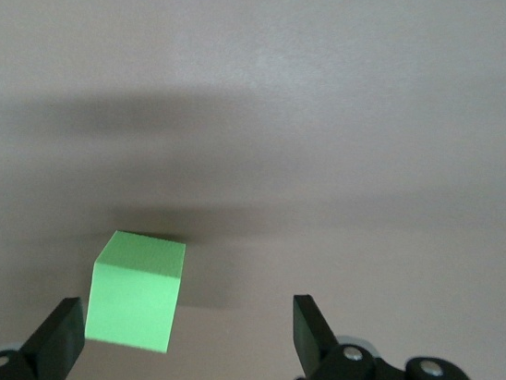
> am i left of the green block @ (138,268)
Write 1 for yes and 0 for no.
0
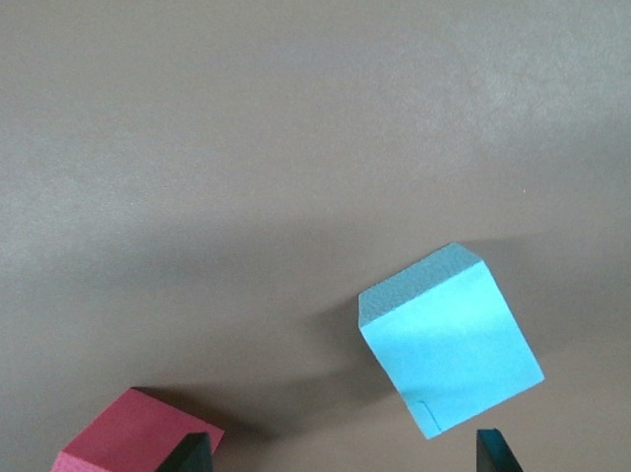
> am i left of the light pink block @ (122,445)
Write 1 for yes and 0 for no.
0
